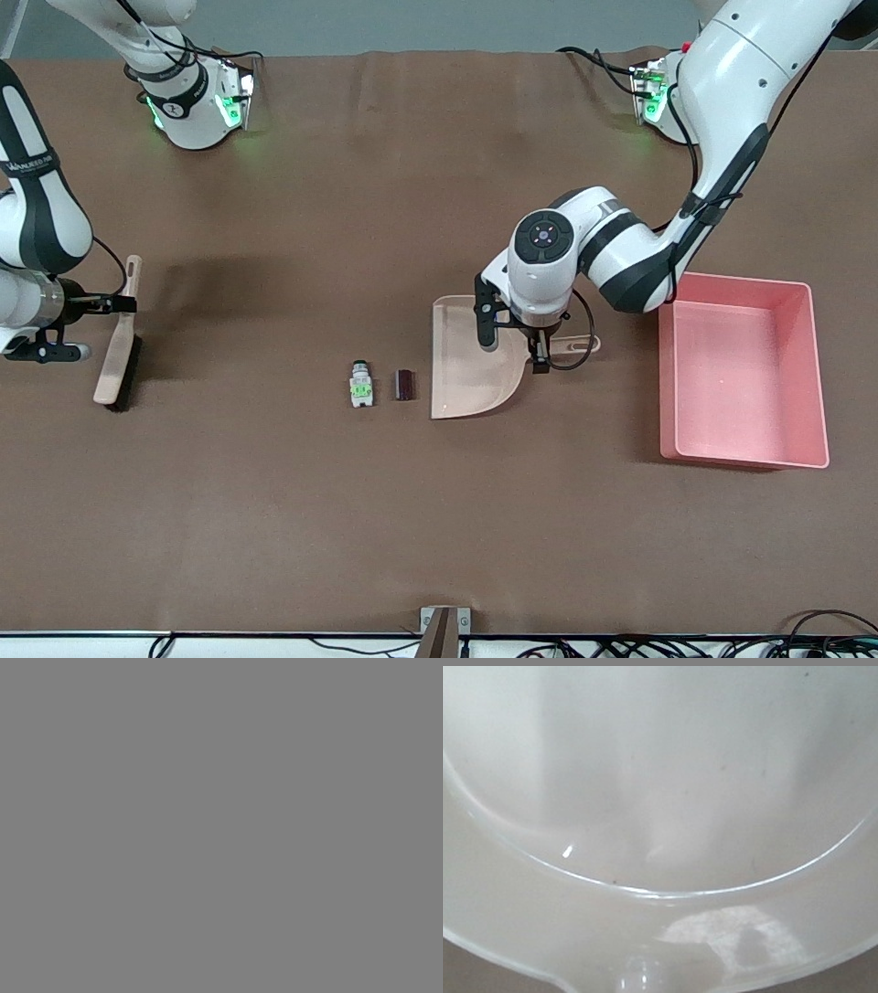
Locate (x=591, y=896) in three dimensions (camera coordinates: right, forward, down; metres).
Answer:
(-0.028, 0.204, 0.028)

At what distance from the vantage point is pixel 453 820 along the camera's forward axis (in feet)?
0.648

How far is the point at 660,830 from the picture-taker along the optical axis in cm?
20.6

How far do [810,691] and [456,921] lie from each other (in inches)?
5.99

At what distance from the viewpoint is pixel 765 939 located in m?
0.178

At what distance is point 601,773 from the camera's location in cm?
20.6

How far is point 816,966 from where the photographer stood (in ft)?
0.505

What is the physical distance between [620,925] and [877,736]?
0.124 metres

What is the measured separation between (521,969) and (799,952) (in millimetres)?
92

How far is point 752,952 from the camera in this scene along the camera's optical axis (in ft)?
0.576

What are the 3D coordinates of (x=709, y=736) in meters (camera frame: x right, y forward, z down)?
(0.020, 0.200, -0.036)

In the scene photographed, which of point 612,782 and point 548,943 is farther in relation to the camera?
point 612,782

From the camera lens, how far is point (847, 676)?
193mm

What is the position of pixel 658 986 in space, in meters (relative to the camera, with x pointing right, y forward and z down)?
(-0.001, 0.183, 0.059)

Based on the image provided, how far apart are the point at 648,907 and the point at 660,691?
0.086 metres

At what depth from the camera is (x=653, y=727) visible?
201 millimetres

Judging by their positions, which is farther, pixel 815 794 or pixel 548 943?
pixel 815 794

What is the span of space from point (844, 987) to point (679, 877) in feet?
0.288

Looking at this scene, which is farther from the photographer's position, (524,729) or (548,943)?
(524,729)

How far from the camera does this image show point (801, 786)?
199 millimetres

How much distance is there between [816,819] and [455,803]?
14.5 cm
